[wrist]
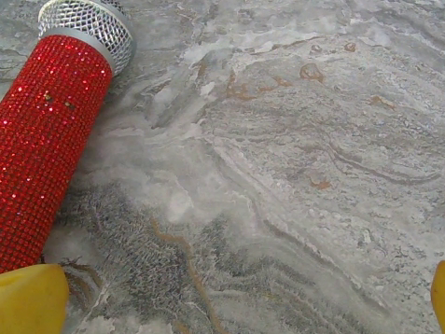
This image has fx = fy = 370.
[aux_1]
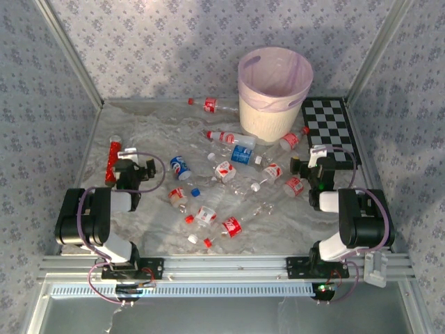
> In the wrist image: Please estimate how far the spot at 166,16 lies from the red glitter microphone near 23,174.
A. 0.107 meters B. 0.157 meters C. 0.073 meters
B.
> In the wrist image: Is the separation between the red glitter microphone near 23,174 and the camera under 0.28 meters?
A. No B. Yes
B.
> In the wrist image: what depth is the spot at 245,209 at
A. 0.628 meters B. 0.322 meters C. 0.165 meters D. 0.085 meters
C.
